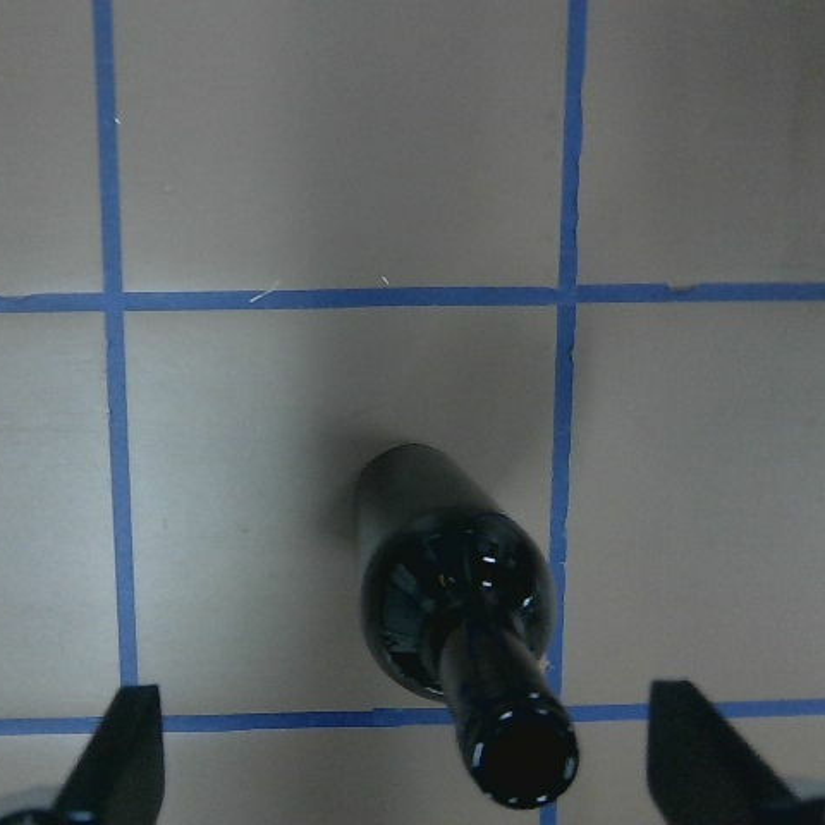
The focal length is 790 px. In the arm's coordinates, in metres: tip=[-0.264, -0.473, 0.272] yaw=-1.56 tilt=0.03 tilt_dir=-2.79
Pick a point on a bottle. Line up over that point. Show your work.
Bottle: pixel (458, 593)
Spot straight below the gripper: (356, 453)
Gap right in the image ~ 0.028 m
Gap up in the image ~ -0.016 m
Image right, in the arm's axes = (cos(yaw), sin(yaw)) = (cos(-1.56), sin(-1.56)) = (0.011, -1.000)
Image up, in the arm's axes = (-sin(yaw), cos(yaw)) = (1.000, 0.011)
Move = gap right * image right + gap up * image up = 0.028 * (0.011, -1.000) + (-0.016) * (1.000, 0.011) = (-0.016, -0.028) m
Goal = tip + move = (-0.264, -0.473) + (-0.016, -0.028) = (-0.280, -0.501) m
Distance to move = sqrt((-0.016)**2 + (-0.028)**2) = 0.032 m
Lined up before the move (within 0.02 m)? 0.032 >= 0.02, so no
